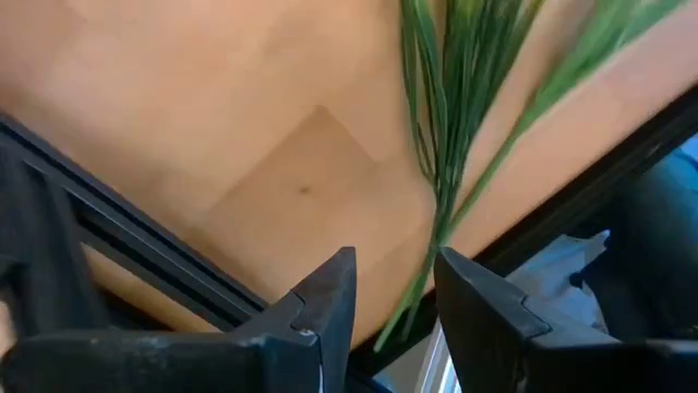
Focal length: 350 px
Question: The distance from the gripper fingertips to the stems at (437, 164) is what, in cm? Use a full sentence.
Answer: Right now, the stems at (437, 164) is 11.9 centimeters from the gripper tips.

